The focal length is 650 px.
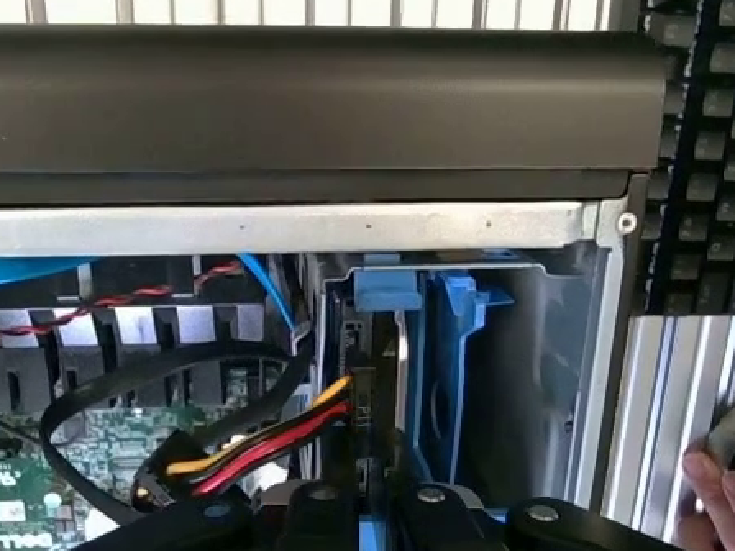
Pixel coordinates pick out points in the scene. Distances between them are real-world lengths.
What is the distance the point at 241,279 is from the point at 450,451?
0.293 feet

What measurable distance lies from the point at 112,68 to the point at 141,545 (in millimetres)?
93

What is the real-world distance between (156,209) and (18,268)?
0.038 meters

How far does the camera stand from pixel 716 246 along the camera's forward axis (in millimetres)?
323

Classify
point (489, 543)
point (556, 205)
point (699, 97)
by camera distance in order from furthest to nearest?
point (699, 97), point (556, 205), point (489, 543)

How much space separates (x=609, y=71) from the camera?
14.8 cm

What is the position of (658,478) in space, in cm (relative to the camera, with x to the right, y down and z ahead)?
(17.5, 12.2, 40.4)

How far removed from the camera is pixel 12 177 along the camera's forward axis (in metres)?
0.131

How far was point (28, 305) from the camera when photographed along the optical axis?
0.676 feet

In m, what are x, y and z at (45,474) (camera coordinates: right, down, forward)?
(-0.164, 0.101, 0.314)

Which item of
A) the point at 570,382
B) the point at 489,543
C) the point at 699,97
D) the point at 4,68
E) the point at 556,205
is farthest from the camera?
the point at 699,97

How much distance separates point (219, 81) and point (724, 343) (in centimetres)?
35.2

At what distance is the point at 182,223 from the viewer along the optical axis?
0.140m

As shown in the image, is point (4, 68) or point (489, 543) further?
point (4, 68)

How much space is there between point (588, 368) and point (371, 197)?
0.249ft

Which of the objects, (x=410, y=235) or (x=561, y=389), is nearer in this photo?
(x=410, y=235)

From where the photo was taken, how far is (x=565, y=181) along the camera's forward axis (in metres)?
0.152

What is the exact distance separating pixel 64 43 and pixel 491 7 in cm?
23.2

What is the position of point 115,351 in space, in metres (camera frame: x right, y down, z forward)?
(-0.091, 0.028, 0.226)

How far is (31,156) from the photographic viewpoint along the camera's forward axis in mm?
129

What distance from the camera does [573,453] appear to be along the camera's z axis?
18.6 cm

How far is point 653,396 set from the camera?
38.8 centimetres

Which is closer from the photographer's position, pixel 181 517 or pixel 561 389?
pixel 181 517
